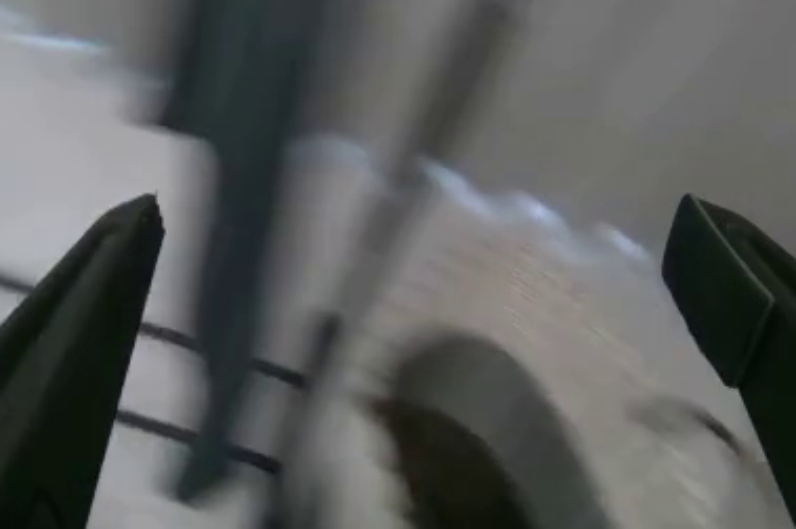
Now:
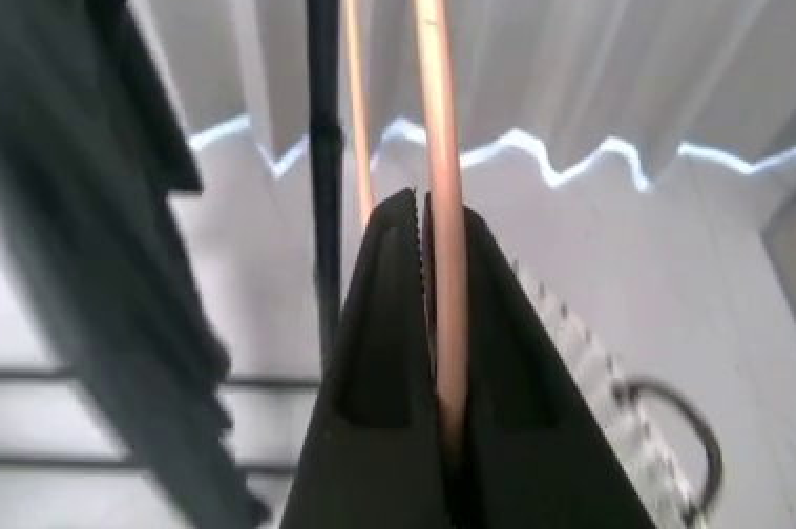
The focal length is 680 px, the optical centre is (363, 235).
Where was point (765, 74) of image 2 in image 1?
[782, 217]
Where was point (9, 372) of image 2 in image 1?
out of view
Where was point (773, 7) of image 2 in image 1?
out of view
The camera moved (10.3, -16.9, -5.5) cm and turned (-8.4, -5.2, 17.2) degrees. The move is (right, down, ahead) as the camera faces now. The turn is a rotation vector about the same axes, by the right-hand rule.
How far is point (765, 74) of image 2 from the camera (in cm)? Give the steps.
In image 1: (782, 217)
Lens distortion: small
Without the rotation = (782, 217) rotated by (8.4, 5.2, -17.2) degrees = (843, -33)
Shift in y = -33 − 74 = -107 px
Pixels from centre = -33 − 235 = -268 px
Depth = (focal length × move down − pixels from centre × move ahead) ÷ shift = (680 × (-16.9) − (-268) × (-5.5)) ÷ (-107) = (-11492 − 1474) ÷ (-107) = -12966 ÷ (-107) = 121.2 cm
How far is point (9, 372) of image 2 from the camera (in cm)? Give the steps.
In image 1: out of view, so can't triangulate
Depth ≈ 112.8 cm
